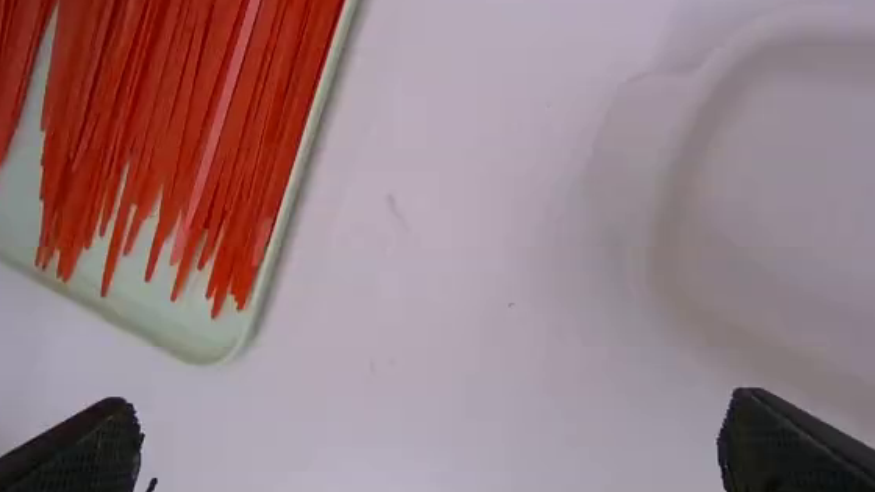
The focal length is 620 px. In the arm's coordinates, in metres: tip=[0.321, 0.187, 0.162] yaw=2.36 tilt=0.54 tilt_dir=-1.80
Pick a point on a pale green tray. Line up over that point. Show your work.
Pale green tray: at (139, 306)
Spot straight below the gripper: (562, 276)
Offset right in the picture ≈ -0.239 m
Offset up in the picture ≈ -0.023 m
Picture right, in the arm's axes = (cos(yaw), sin(yaw)) = (cos(2.36), sin(2.36)) = (-0.710, 0.704)
Picture up, in the arm's axes = (-sin(yaw), cos(yaw)) = (-0.704, -0.710)
Move = offset right × picture right + offset up × picture up = -0.239 × (-0.710, 0.704) + (-0.023) × (-0.704, -0.710) = (0.186, -0.152) m
Goal = tip + move = (0.321, 0.187) + (0.186, -0.152) = (0.507, 0.035) m
Distance to move = √(0.186² + (-0.152)²) = 0.240 m
Already lined up (within 0.02 m)? 0.240 ≥ 0.02, so no
